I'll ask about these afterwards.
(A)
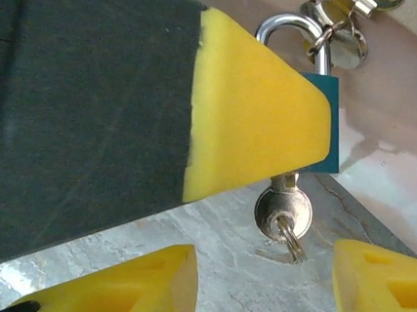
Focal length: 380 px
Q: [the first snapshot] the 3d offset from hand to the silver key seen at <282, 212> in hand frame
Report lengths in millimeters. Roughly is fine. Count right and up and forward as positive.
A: +4, +10, +6
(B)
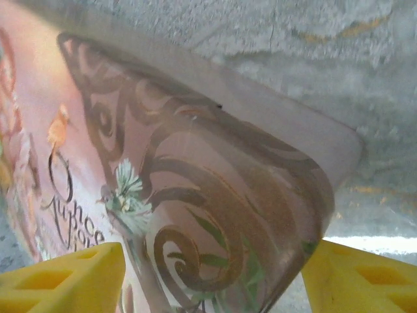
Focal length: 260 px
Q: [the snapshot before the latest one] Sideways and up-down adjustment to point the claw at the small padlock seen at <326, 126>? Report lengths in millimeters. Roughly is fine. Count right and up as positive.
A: +15, +30
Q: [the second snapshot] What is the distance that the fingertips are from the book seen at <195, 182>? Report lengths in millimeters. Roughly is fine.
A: 30
